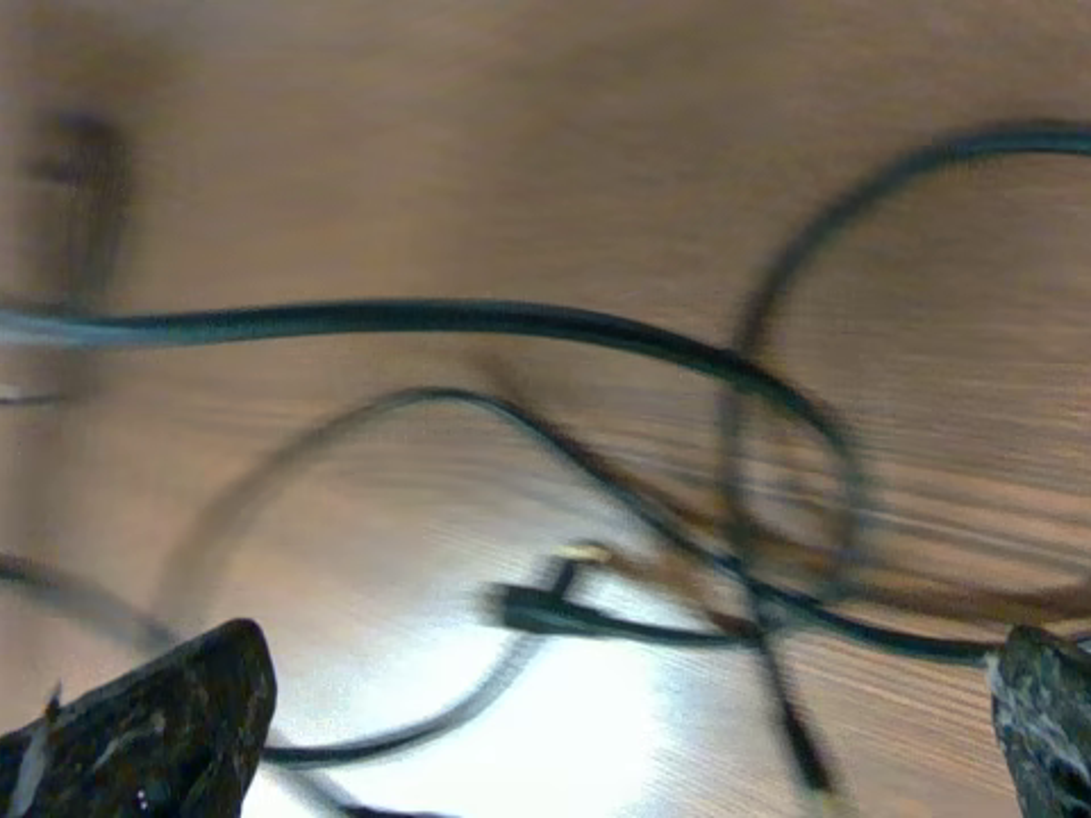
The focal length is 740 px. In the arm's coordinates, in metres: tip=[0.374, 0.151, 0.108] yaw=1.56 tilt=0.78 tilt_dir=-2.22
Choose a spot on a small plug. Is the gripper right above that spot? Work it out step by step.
Small plug: at (532, 603)
Going straight down, the gripper lands at: (923, 549)
Gap right in the image ~ -0.142 m
Gap up in the image ~ -0.039 m
Image right, in the arm's axes = (cos(yaw), sin(yaw)) = (cos(1.56), sin(1.56)) = (0.011, 1.000)
Image up, in the arm's axes = (-sin(yaw), cos(yaw)) = (-1.000, 0.011)
Move = gap right * image right + gap up * image up = -0.142 * (0.011, 1.000) + (-0.039) * (-1.000, 0.011) = (0.037, -0.142) m
Target = tip + move = (0.374, 0.151) + (0.037, -0.142) = (0.411, 0.009) m
Distance to move = sqrt(0.037**2 + (-0.142)**2) = 0.147 m
Lined up (within 0.02 m)? 0.147 >= 0.02, so no
